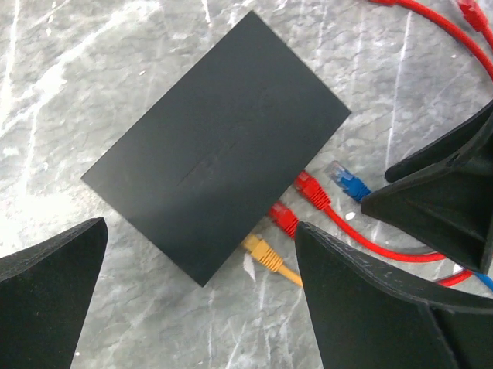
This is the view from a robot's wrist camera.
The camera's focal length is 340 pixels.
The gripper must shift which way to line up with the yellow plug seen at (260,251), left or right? right
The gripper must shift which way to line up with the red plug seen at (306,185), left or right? right
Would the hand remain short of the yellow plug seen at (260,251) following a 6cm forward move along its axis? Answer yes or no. No
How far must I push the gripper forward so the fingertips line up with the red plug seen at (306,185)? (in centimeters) 6.8
